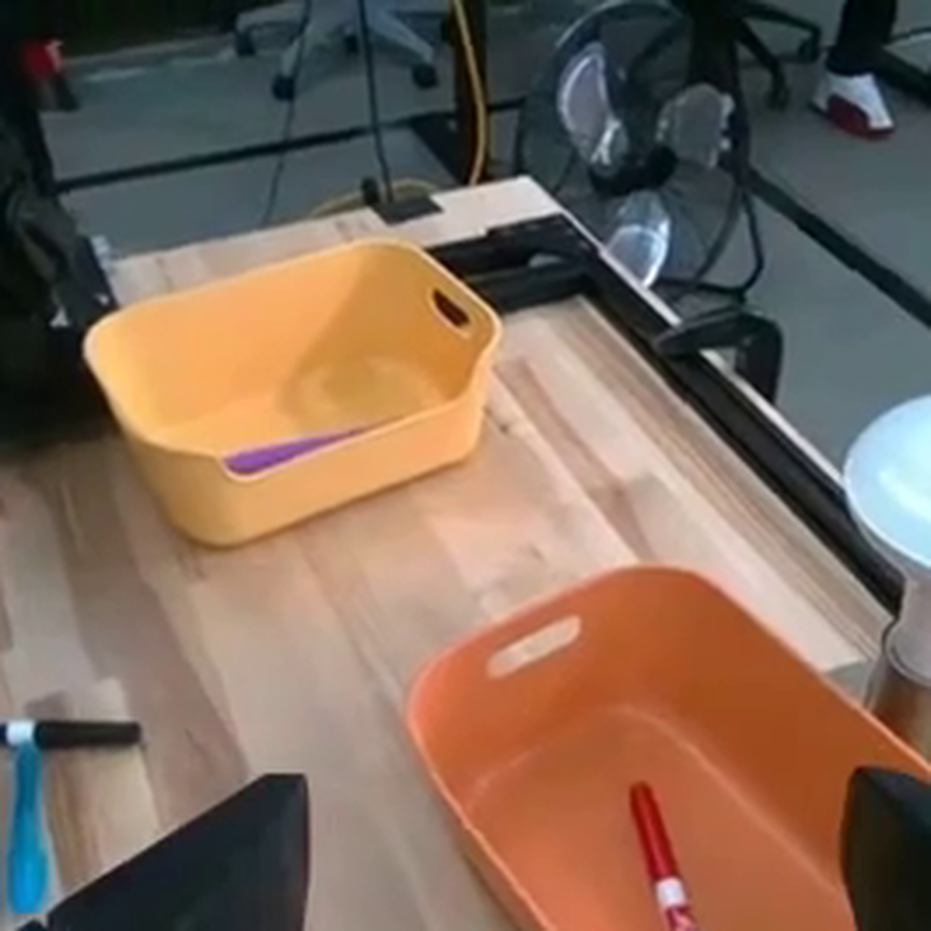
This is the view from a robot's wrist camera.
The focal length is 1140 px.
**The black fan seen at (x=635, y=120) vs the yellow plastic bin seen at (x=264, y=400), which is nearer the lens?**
the yellow plastic bin

